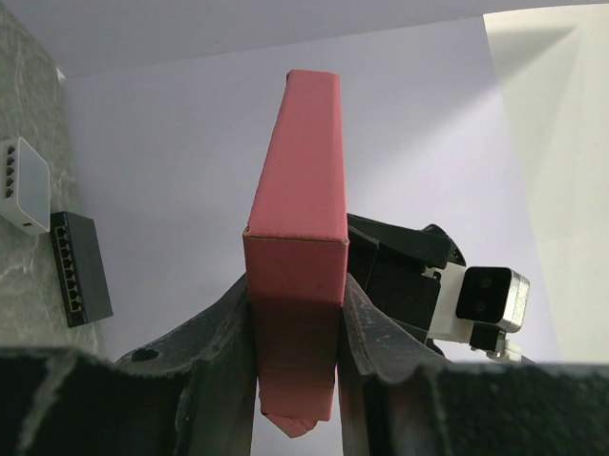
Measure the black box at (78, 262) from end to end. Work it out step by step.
Real span ~ 15.6 cm
Endpoints: (68, 213), (90, 321)
Apparent span = sqrt((90 - 68)**2 + (321 - 213)**2) = 110 px
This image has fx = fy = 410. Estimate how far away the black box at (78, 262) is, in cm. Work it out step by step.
Distance from the camera = focal length * real span / apparent span = 410 * 15.6 / 110 = 58.1 cm
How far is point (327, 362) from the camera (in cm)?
12.6
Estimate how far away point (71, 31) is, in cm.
66.7
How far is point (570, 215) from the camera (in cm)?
98.4
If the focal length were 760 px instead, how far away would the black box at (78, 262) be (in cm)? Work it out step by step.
Distance from the camera = focal length * real span / apparent span = 760 * 15.6 / 110 = 107.8 cm
